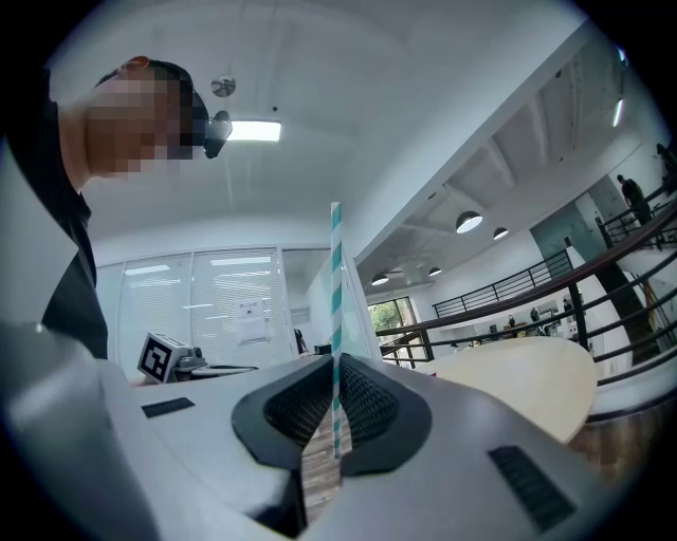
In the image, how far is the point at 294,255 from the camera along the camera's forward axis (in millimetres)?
2058

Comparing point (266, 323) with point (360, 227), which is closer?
point (266, 323)

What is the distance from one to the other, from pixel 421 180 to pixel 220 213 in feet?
7.890

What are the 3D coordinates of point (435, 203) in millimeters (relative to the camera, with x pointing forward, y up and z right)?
(3545, 1709, 2423)

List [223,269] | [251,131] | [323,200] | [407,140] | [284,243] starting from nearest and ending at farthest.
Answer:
[251,131] → [407,140] → [223,269] → [284,243] → [323,200]

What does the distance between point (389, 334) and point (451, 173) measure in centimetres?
185.1

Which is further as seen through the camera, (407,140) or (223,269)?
(223,269)

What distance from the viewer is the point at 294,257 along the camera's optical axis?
2087 mm

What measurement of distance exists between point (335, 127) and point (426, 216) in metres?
3.441

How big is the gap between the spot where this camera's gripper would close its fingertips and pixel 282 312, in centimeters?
171.3

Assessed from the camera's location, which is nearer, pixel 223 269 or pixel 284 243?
pixel 223 269

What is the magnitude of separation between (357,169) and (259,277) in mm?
1946

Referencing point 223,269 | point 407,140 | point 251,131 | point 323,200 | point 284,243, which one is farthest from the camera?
point 323,200

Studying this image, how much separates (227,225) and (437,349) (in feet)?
24.673

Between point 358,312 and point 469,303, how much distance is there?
5.701 meters

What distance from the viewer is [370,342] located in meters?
1.911

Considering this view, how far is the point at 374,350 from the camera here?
1892 millimetres

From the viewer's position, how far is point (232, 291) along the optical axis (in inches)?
60.08

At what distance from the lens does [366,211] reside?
202.6 centimetres

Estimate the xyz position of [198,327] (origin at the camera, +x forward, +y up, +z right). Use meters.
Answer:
(1.260, -0.580, -1.445)

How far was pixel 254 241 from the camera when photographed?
1.840 meters

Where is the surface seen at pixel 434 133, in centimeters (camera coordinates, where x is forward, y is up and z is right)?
(101.4, 119.4, 81.9)

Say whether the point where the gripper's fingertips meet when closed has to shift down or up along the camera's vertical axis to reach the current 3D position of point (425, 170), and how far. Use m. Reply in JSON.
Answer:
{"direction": "up", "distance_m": 0.939}

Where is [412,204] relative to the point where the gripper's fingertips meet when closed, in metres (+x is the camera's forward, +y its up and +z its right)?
(1.341, 0.711, 0.723)

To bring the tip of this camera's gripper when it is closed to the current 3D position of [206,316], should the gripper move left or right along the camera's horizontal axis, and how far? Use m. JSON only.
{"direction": "left", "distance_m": 1.365}

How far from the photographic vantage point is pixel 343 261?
224.3 centimetres

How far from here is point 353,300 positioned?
2.070 m
